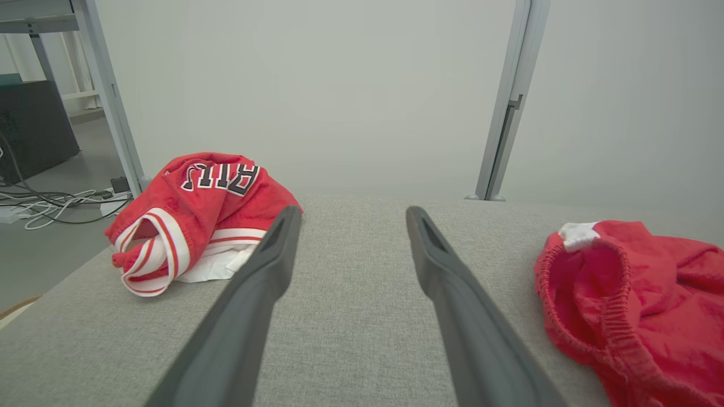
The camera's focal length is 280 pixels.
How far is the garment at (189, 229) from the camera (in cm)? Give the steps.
Actual span ≈ 16.5 cm
Opposite edges: (131, 290), (253, 163)
Span in pixels = √((253 − 131)² + (290 − 163)²) = 176 px
Depth = focal length × actual span / span in pixels = 280 × 16.5 / 176 = 26.2 cm
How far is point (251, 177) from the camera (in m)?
0.300
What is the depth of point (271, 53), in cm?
62.4
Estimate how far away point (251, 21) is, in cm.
59.9
